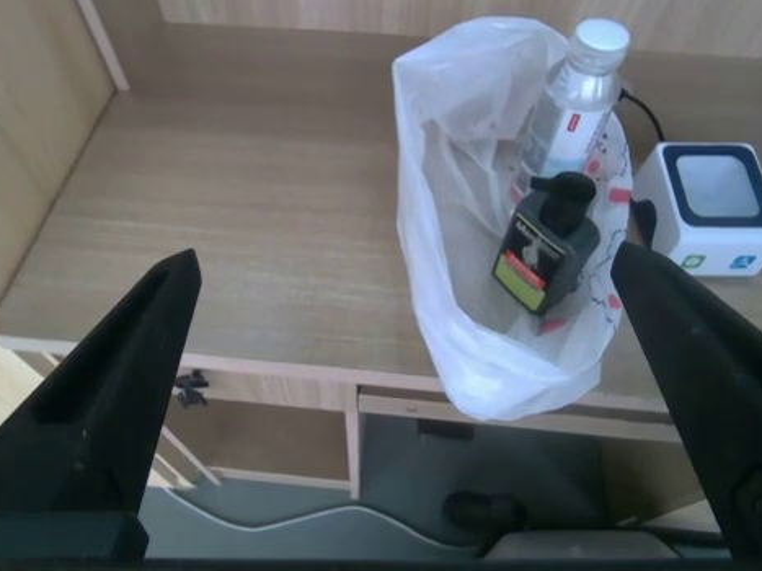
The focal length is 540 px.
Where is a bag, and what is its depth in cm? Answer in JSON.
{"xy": [514, 358], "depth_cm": 35.4}
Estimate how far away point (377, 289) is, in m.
0.483
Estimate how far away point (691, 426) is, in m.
0.100
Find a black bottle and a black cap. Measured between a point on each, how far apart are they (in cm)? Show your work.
Black bottle: at (552, 239), depth ≈ 39.9 cm
Black cap: at (570, 190), depth ≈ 37.3 cm
Difference in the image plane ≈ 3.2 cm
Depth difference = 39.9 − 37.3 = 2.6 cm
Distance = √(difference in the image plane² + depth difference²) = √(3.2² + 2.6²) = 4.1 cm
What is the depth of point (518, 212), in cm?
41.6
